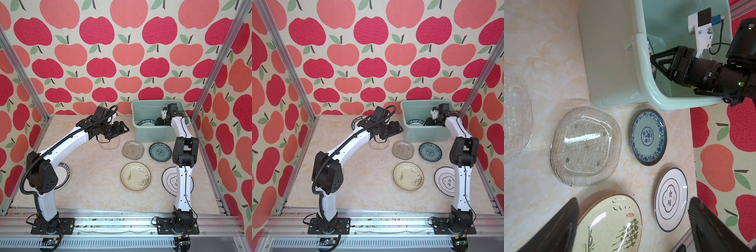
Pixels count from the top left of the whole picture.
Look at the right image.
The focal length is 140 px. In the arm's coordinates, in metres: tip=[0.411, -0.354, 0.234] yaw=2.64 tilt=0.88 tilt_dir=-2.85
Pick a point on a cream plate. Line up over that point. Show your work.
Cream plate: pixel (611, 224)
Going straight down, the gripper lands at: (555, 165)
Gap right in the picture ≈ 0.119 m
Gap up in the picture ≈ -0.136 m
Picture right, in the arm's axes = (cos(yaw), sin(yaw)) = (cos(2.64), sin(2.64)) = (-0.877, 0.481)
Picture up, in the arm's axes = (-sin(yaw), cos(yaw)) = (-0.481, -0.877)
Move = gap right × picture right + gap up × picture up = 0.119 × (-0.877, 0.481) + (-0.136) × (-0.481, -0.877) = (-0.039, 0.177) m
Goal = tip + move = (0.411, -0.354) + (-0.039, 0.177) = (0.372, -0.177) m
Length of the move = √((-0.039)² + 0.177²) = 0.181 m
Lined up before the move (within 0.02 m)? 0.181 ≥ 0.02, so no
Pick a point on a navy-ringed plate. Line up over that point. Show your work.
Navy-ringed plate: pixel (671, 199)
Going straight down, the gripper lands at: (555, 165)
Gap right in the picture ≈ 0.353 m
Gap up in the picture ≈ -0.143 m
Picture right, in the arm's axes = (cos(yaw), sin(yaw)) = (cos(2.64), sin(2.64)) = (-0.877, 0.481)
Picture up, in the arm's axes = (-sin(yaw), cos(yaw)) = (-0.481, -0.877)
Move = gap right × picture right + gap up × picture up = 0.353 × (-0.877, 0.481) + (-0.143) × (-0.481, -0.877) = (-0.241, 0.295) m
Goal = tip + move = (0.411, -0.354) + (-0.241, 0.295) = (0.170, -0.059) m
Length of the move = √((-0.241)² + 0.295²) = 0.381 m
Lined up before the move (within 0.02 m)? 0.381 ≥ 0.02, so no
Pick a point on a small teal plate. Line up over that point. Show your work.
Small teal plate: pixel (648, 136)
Going straight down, the gripper lands at: (555, 165)
Gap right in the picture ≈ 0.244 m
Gap up in the picture ≈ 0.052 m
Picture right, in the arm's axes = (cos(yaw), sin(yaw)) = (cos(2.64), sin(2.64)) = (-0.877, 0.481)
Picture up, in the arm's axes = (-sin(yaw), cos(yaw)) = (-0.481, -0.877)
Move = gap right × picture right + gap up × picture up = 0.244 × (-0.877, 0.481) + 0.052 × (-0.481, -0.877) = (-0.239, 0.072) m
Goal = tip + move = (0.411, -0.354) + (-0.239, 0.072) = (0.172, -0.282) m
Length of the move = √((-0.239)² + 0.072²) = 0.250 m
Lined up before the move (within 0.02 m)? 0.250 ≥ 0.02, so no
